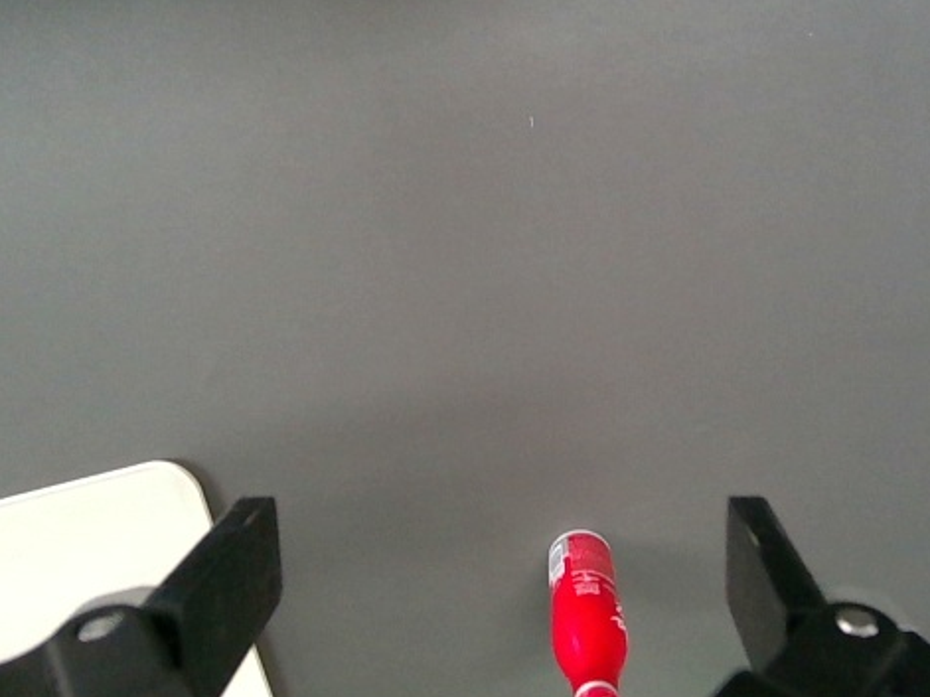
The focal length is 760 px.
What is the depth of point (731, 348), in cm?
59.9
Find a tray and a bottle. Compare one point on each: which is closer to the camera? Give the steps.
Tray: pixel (70, 516), depth ≈ 61.0 cm
Bottle: pixel (587, 615), depth ≈ 52.6 cm
Depths: 52.6 < 61.0
Closer: bottle
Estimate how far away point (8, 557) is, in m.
0.612
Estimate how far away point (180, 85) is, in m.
0.562
